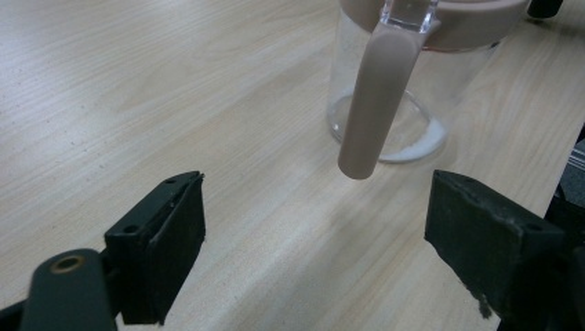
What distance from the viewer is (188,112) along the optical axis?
0.208 metres

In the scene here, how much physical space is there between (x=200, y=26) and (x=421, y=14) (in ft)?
0.784

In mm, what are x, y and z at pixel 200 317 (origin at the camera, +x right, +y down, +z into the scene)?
(-39, 65, 127)

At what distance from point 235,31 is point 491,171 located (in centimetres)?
24.0

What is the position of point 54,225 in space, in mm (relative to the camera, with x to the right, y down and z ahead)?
(-122, 31, 152)

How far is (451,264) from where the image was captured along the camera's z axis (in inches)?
3.35

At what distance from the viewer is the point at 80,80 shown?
0.743 ft

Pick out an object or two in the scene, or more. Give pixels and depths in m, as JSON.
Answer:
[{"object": "pink clasp", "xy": [375, 104], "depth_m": 0.115}]

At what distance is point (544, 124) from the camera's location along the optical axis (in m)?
0.210

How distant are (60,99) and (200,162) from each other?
12.3 centimetres

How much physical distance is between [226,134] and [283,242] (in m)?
0.084

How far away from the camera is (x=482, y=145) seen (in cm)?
19.6

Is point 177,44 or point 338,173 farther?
point 177,44

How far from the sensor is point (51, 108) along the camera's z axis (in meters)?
0.206

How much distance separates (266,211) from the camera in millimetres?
161

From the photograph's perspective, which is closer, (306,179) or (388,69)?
(388,69)

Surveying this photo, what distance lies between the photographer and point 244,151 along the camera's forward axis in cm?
18.8
